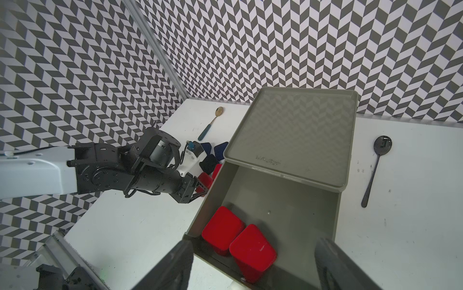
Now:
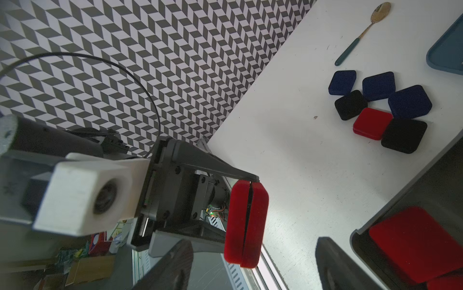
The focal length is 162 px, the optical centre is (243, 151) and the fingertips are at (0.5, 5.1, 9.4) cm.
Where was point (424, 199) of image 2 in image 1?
[227, 201]
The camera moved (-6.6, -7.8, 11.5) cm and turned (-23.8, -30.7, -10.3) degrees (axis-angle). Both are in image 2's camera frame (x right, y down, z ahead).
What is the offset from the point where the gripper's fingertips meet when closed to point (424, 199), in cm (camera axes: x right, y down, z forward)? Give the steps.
Same point in image 1: (227, 201)
Lens distortion: small
Corrected for the turn = (227, 201) rotated by (23.8, 30.7, 10.3) degrees = (315, 137)
Shift in x = 315 - 424 = -109 px
Pixels from centre = 315 - 243 = 72 px
Depth = (focal length * move right - pixels from centre * move ahead) / shift = (162 * (-6.6) - 72 * 11.5) / (-109) = (-1069.2 - 828) / (-109) = -1897.2 / (-109) = 17.4 cm
Right of the camera: about 19.6 cm
Down from the camera: about 4.8 cm
Offset = (right, down, depth) - fingertips = (19.6, 4.8, 17.4) - (0.5, 5.1, 9.4) = (19.1, -0.3, 8.0) cm
Between the fingers? no
